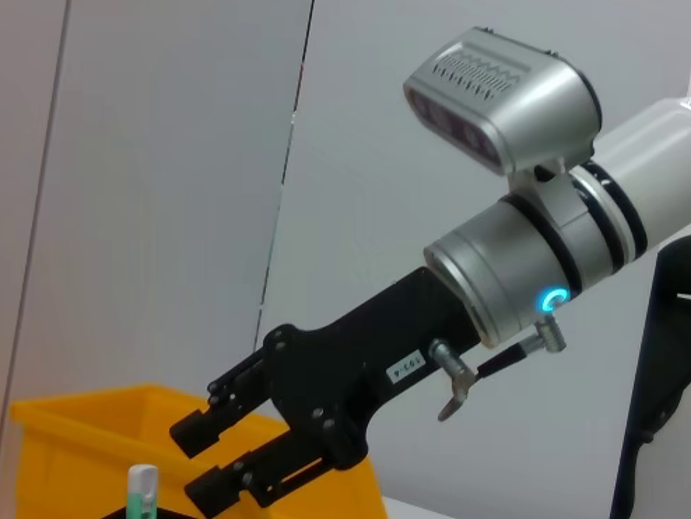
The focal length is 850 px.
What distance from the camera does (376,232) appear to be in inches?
35.98

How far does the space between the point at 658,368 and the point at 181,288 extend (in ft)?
5.797

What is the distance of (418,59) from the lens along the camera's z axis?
901mm

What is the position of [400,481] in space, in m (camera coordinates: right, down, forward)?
(0.058, 0.236, 0.907)

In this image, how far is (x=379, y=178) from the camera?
913mm

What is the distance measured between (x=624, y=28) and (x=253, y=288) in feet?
1.482

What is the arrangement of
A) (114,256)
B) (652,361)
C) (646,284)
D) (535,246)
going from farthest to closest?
(652,361) > (646,284) > (114,256) > (535,246)

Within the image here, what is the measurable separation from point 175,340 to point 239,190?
0.167 metres

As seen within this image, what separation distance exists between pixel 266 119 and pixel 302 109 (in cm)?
7.5

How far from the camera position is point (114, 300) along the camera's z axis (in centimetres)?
67.2

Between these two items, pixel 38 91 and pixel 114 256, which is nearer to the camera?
pixel 38 91

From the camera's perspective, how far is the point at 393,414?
909mm

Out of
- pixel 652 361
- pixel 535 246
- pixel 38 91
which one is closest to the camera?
pixel 535 246

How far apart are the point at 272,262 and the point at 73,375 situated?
1.119ft

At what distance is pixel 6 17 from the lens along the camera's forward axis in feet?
1.694

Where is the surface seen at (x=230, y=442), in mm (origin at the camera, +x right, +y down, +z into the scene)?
(-81, 129, 593)

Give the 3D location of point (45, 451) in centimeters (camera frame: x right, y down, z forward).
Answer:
(-17.8, 11.4, 50.0)

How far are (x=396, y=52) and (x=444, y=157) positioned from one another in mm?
123

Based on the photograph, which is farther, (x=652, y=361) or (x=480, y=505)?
(x=652, y=361)

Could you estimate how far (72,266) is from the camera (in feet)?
2.016

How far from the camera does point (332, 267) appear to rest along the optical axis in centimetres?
92.8

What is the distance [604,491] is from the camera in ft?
2.796

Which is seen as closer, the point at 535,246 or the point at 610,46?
the point at 535,246
